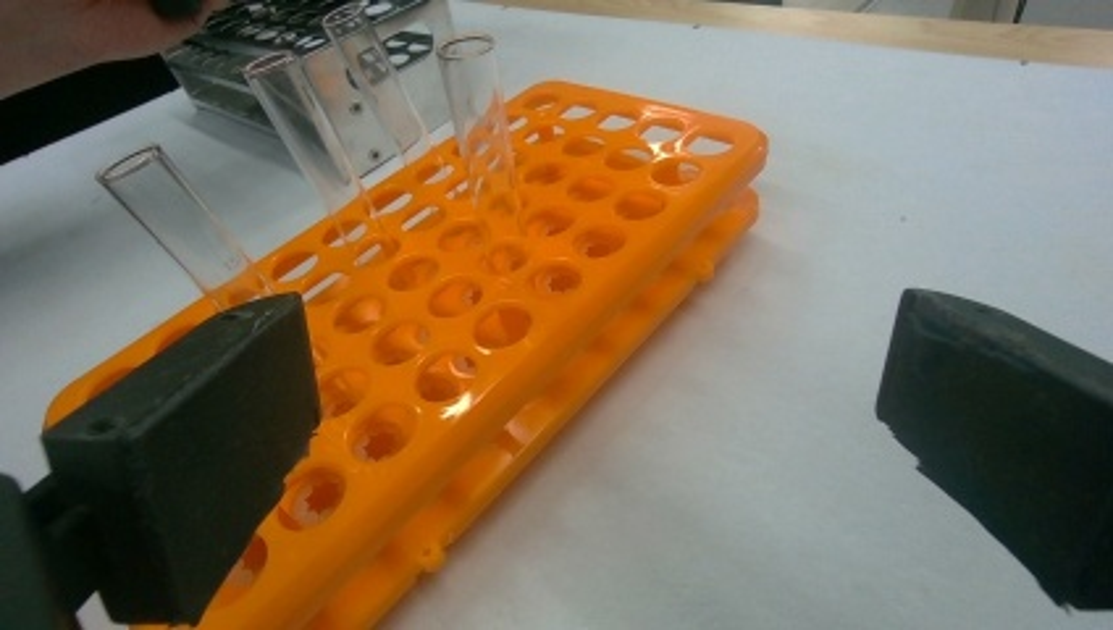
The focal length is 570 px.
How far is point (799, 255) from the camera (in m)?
0.236
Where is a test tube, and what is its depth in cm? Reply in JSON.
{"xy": [145, 182], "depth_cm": 13.0}
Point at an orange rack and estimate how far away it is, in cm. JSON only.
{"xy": [476, 329], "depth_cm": 17.1}
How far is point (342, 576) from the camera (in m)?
0.132
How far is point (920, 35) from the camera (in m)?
0.393
